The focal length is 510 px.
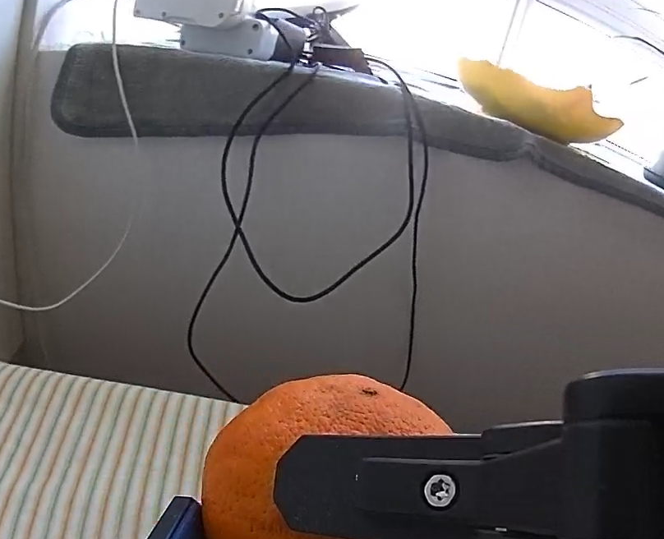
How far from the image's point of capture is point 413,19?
108.1cm

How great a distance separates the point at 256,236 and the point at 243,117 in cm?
10.8

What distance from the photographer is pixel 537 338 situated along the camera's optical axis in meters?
0.520

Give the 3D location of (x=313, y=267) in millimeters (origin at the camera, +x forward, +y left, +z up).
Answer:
(462, 17, 2)

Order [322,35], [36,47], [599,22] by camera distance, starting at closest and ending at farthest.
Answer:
[36,47]
[322,35]
[599,22]

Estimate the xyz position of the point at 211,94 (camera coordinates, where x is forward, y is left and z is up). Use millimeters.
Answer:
(391, 98, 147)

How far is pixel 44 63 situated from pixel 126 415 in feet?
1.045

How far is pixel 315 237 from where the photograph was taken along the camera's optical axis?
1.473 feet

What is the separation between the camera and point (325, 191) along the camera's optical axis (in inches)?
16.97

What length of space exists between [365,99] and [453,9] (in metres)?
0.862

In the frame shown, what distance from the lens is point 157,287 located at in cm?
45.4

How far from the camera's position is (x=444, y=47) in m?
1.113

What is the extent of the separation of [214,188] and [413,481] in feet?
1.273

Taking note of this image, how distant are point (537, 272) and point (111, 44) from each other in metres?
0.454

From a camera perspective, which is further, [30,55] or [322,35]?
[322,35]

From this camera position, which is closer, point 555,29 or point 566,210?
point 566,210

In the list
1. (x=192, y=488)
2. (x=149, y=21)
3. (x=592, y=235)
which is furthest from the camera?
(x=592, y=235)

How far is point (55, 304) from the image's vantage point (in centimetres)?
45.0

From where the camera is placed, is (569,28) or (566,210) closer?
(566,210)

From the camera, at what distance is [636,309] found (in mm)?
513

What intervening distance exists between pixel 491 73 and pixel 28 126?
42.7 cm

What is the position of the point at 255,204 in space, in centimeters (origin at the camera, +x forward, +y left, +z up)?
(43.0, 6.5, 5.7)

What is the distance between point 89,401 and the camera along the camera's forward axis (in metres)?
0.267
